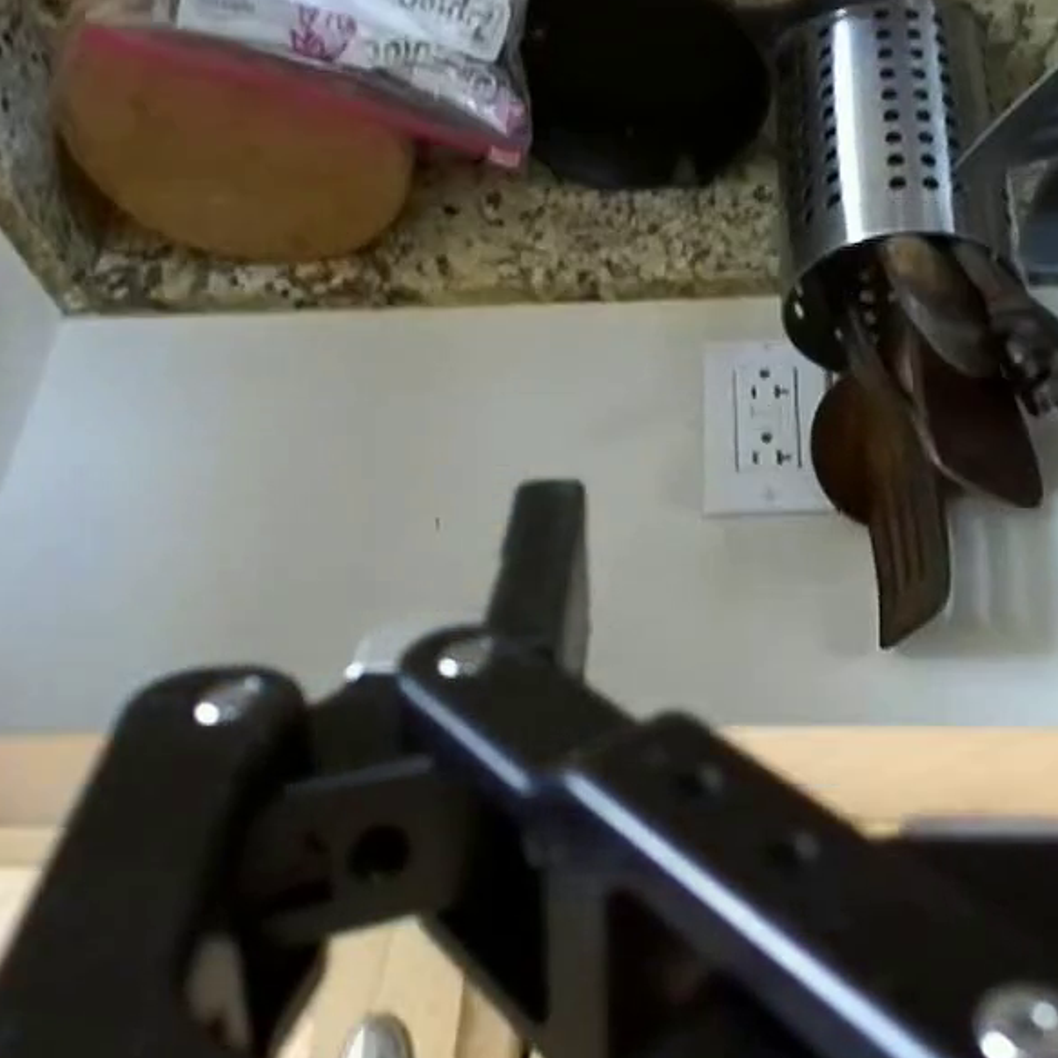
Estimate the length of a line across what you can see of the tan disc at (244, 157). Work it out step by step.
True span: about 18.3 cm
Opposite edges: (64, 50), (378, 238)
Span in the image = sqrt((378 - 64)^2 + (238 - 50)^2) = 366 px
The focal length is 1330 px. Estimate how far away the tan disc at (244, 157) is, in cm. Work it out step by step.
Distance = focal length * true span / span in the image = 1330 * 18.3 / 366 = 66.5 cm
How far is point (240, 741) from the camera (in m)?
0.102
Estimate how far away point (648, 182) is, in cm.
77.8
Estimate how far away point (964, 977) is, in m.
0.072
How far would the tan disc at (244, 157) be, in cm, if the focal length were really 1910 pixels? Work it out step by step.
Distance = focal length * true span / span in the image = 1910 * 18.3 / 366 = 95.5 cm
